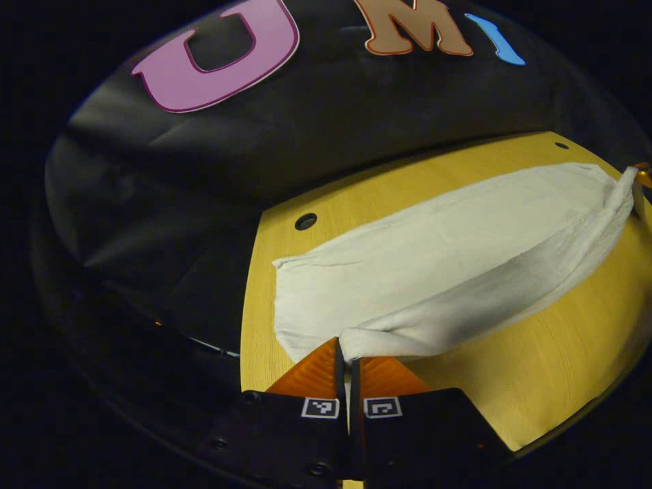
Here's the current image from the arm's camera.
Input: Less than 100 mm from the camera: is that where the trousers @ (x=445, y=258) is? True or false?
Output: false
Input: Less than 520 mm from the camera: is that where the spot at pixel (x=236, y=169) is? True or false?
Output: true
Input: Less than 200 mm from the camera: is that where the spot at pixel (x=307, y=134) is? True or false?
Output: false
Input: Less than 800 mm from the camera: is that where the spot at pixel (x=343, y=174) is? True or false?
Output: true
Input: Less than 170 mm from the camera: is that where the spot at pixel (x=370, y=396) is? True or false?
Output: true
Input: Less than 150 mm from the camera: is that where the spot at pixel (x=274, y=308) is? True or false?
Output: false
